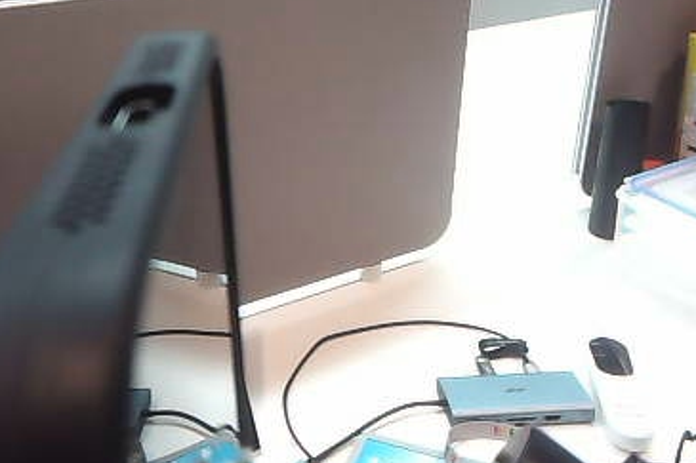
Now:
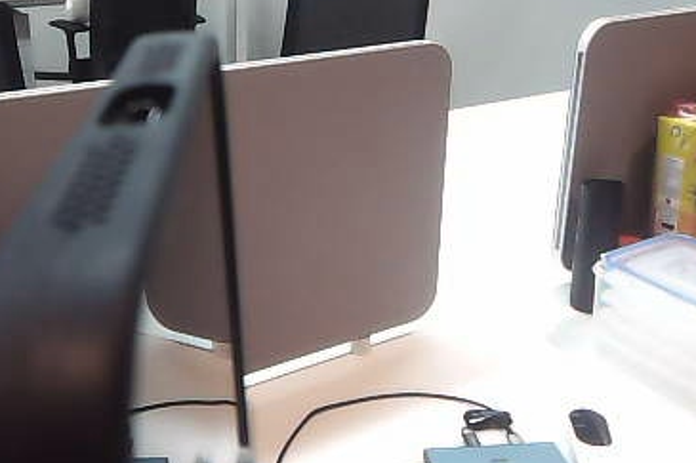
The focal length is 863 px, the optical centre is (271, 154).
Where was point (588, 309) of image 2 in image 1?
[608, 235]
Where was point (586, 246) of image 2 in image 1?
[608, 170]
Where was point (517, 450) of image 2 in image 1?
[534, 379]
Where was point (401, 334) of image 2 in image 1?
[413, 261]
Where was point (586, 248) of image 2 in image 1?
[608, 172]
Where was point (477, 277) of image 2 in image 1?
[492, 202]
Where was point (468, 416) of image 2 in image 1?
[482, 344]
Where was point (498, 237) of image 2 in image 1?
[514, 161]
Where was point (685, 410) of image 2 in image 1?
out of view
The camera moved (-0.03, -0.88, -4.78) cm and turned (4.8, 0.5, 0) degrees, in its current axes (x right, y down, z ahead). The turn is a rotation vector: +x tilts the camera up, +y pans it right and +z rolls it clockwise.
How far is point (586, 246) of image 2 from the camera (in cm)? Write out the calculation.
Match in image 1: (608, 170)
Lens distortion: small
Without the rotation = (608, 170) rotated by (-4.8, -0.5, 0) degrees = (601, 242)
Shift in x = 601 - 586 = 15 px
Pixels from centre = 601 - 271 = 330 px
Depth = (focal length * move right - pixels from centre * move ahead) / shift = (863 * (-0.03) - 330 * (-4.78)) / 15 = (-25.89 - (-1577.4)) / 15 = 1551.51 / 15 = 103.4 cm
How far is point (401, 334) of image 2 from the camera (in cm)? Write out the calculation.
Match in image 1: (413, 261)
Lens distortion: small
Without the rotation = (413, 261) rotated by (-4.8, -0.5, 0) degrees = (407, 335)
Shift in x = 407 - 401 = 6 px, too small to triangulate
Estimated depth ~ 102.5 cm
